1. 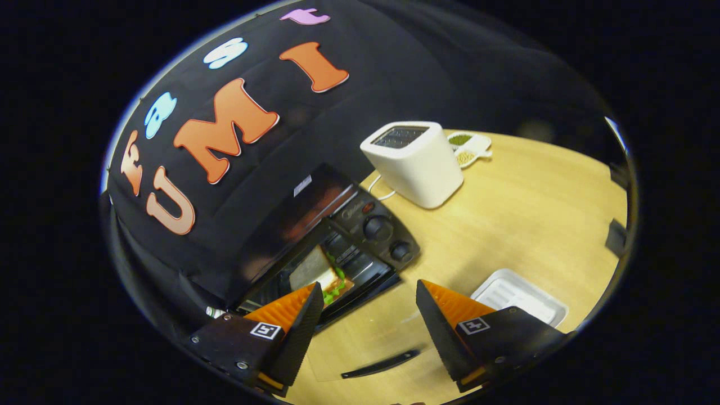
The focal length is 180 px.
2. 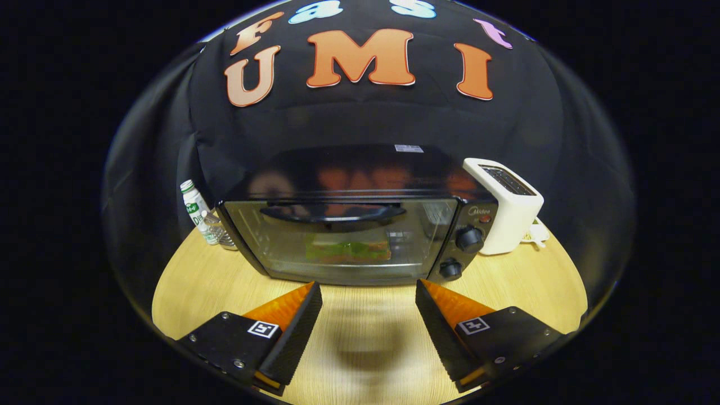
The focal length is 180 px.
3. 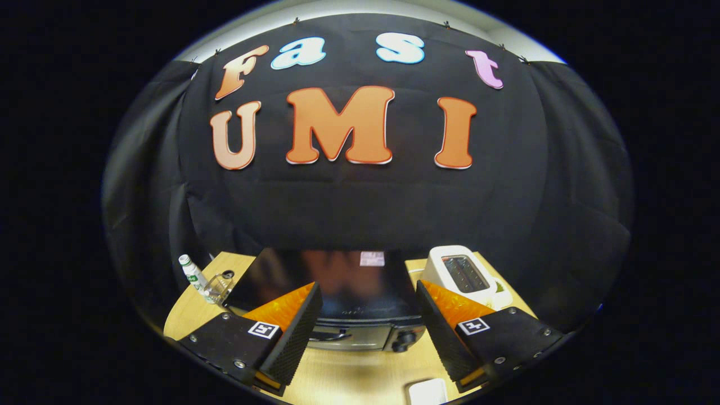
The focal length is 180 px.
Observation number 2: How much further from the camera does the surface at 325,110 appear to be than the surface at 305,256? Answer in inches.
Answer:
Approx. 10.9 inches.
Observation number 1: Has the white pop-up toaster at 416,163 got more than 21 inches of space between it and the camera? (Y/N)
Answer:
N.
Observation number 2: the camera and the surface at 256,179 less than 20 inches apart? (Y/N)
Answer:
Y.
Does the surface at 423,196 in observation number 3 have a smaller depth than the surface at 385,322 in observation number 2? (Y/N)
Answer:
N.
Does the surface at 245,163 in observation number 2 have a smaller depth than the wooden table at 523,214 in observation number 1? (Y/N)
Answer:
N.
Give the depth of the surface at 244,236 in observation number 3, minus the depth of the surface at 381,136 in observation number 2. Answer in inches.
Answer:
5.6 inches.
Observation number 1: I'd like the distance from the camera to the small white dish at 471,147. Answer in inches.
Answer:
Approx. 15.8 inches.
